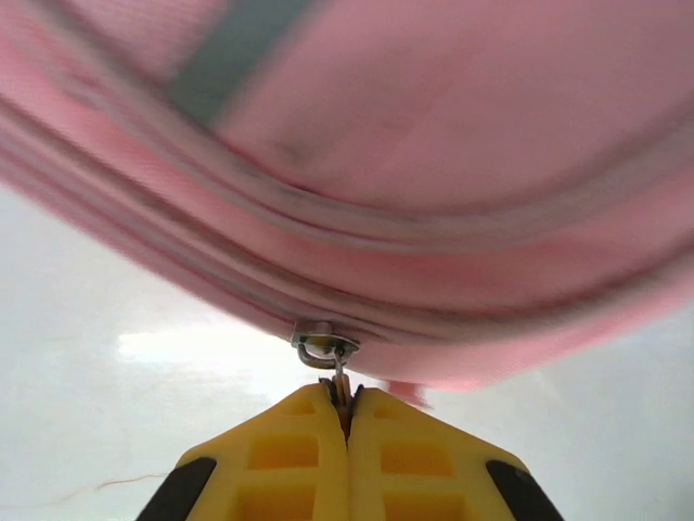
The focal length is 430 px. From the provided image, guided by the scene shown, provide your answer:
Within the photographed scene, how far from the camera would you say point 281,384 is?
21.6 cm

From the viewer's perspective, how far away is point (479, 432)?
229mm

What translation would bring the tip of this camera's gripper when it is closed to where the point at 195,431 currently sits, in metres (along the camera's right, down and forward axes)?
(-0.079, 0.055, 0.127)

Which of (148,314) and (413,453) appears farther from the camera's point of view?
(148,314)

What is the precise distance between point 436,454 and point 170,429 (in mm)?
191

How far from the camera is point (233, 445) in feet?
0.22

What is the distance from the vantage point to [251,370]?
0.701ft

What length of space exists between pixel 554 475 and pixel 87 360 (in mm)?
258

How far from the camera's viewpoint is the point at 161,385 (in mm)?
213

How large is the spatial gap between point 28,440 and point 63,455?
0.73 inches

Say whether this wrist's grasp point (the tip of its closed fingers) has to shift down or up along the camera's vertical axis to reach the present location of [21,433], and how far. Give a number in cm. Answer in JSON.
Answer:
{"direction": "down", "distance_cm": 5.5}

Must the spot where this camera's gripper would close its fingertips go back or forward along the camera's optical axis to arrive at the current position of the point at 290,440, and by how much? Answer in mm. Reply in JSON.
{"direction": "back", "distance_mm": 22}

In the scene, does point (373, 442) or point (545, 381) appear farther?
point (545, 381)

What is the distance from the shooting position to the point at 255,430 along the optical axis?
7.3 cm

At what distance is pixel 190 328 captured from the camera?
206mm

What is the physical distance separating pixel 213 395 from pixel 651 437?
0.791ft

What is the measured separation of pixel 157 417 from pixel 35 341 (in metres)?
0.07

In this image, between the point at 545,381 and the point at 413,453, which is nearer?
the point at 413,453

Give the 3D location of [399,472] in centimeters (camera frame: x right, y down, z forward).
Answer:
(0.9, 3.6, 7.2)

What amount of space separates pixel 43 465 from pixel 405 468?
0.773ft

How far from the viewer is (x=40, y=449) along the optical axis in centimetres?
21.9

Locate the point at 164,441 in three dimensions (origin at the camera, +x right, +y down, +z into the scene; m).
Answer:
(-0.095, 0.094, 0.221)

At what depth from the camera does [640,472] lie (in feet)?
0.79

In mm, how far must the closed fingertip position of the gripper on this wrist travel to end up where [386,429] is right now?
22

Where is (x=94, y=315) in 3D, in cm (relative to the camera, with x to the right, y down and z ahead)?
(-12.0, 2.6, 20.2)
